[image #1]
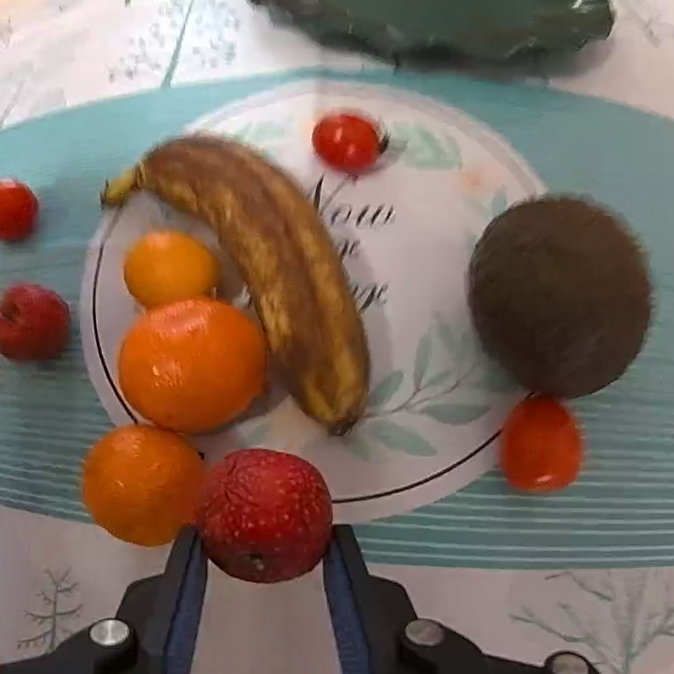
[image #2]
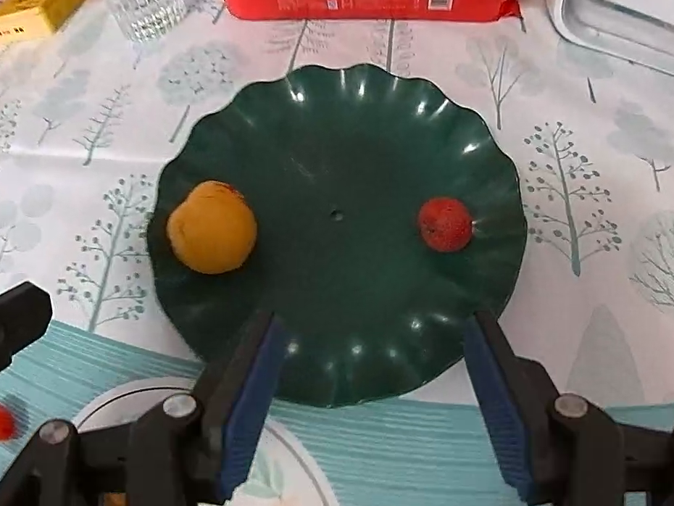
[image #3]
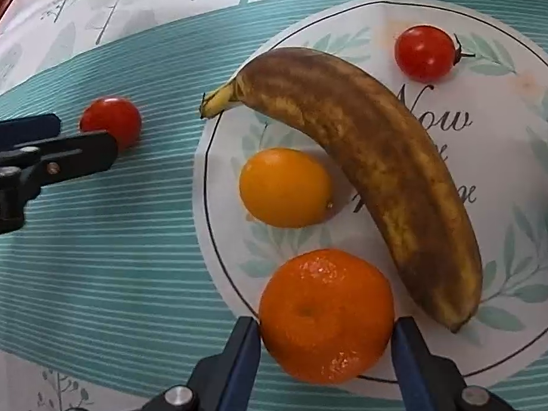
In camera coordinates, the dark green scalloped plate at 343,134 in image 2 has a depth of thirty-two centimetres.
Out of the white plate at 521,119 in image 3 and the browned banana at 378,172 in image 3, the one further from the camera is the white plate.
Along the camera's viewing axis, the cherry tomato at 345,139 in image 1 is seventeen centimetres out.
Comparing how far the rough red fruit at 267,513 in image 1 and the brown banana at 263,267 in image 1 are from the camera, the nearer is the rough red fruit.
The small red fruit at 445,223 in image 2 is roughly three centimetres across.
